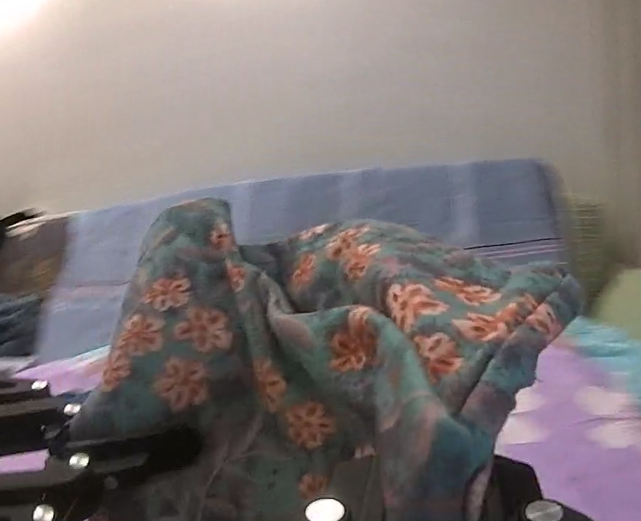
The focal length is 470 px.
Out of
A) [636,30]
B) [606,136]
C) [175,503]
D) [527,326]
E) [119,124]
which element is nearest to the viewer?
[527,326]

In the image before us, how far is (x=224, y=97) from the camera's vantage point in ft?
4.751

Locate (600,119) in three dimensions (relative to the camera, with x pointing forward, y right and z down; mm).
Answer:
(1332, 919, -508)

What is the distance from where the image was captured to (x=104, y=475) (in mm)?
133

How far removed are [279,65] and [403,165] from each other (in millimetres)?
520

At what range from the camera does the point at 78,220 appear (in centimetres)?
139.3

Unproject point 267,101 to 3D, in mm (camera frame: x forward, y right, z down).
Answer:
(1437, -184, -503)

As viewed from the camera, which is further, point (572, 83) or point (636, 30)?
point (572, 83)

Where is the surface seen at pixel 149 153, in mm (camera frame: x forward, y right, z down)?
(1496, -593, -362)

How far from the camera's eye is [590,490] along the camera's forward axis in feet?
1.347

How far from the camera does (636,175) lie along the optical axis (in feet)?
3.761

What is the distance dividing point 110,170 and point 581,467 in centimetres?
160.7

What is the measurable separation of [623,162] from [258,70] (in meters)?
1.203

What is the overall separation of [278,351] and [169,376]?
0.144 feet

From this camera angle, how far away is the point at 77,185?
5.071ft

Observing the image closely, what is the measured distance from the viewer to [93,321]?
1180 millimetres

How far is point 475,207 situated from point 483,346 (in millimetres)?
1198

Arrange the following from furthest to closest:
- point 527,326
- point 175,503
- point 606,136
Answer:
point 606,136 > point 175,503 > point 527,326

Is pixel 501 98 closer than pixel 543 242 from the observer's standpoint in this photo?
No

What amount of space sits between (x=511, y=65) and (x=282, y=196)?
0.847m

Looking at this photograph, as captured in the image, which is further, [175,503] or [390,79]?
[390,79]

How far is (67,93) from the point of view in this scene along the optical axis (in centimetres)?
151.8

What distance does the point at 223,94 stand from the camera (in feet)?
4.748
